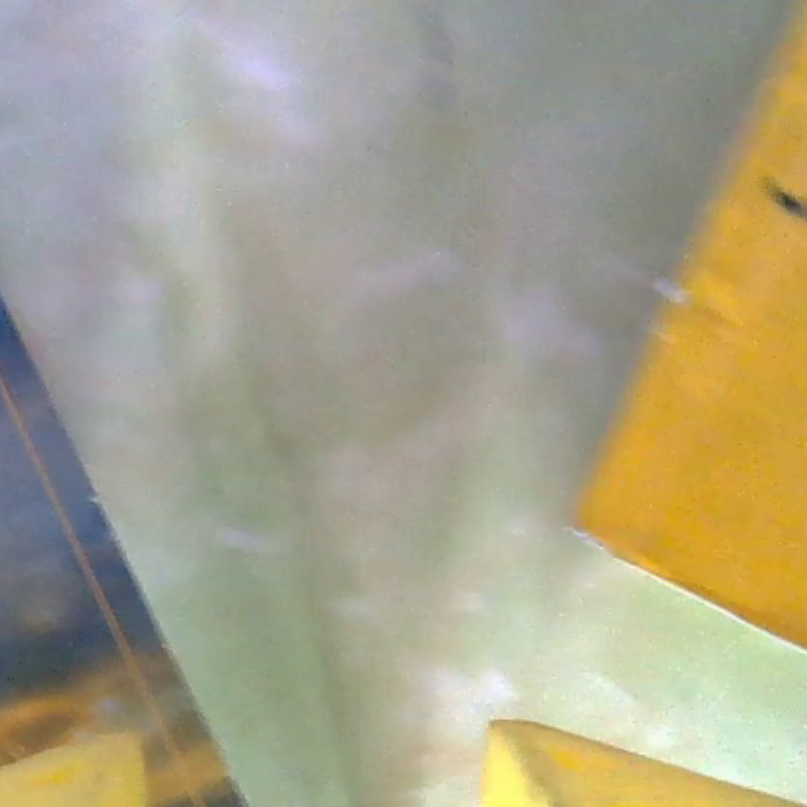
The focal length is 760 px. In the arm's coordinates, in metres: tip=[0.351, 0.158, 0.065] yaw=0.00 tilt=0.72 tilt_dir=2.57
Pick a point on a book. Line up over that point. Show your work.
Book: pixel (753, 479)
Where the gripper would land: (493, 647)
Offset right in the picture ≈ 0.042 m
Offset up in the picture ≈ 0.033 m
Picture right, in the arm's axes = (cos(yaw), sin(yaw)) = (cos(0.00), sin(0.00)) = (1.000, 0.000)
Picture up, in the arm's axes = (-sin(yaw), cos(yaw)) = (0.000, 1.000)
Move = offset right × picture right + offset up × picture up = 0.042 × (1.000, 0.000) + 0.033 × (0.000, 1.000) = (0.042, 0.033) m
Target = tip + move = (0.351, 0.158) + (0.042, 0.033) = (0.393, 0.191) m
Length of the move = √(0.042² + 0.033²) = 0.053 m
Already lined up (within 0.02 m)? 0.053 ≥ 0.02, so no
